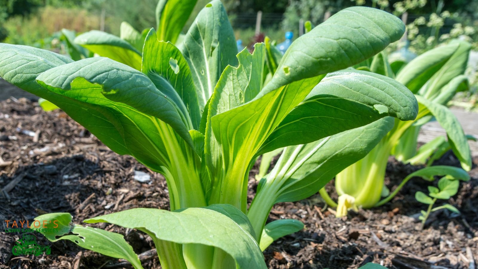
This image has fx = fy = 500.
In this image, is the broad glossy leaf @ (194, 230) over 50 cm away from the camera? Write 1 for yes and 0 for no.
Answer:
0
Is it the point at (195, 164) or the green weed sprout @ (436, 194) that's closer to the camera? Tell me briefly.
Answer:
the point at (195, 164)
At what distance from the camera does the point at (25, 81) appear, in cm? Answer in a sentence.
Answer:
I'd estimate 36.5 cm.
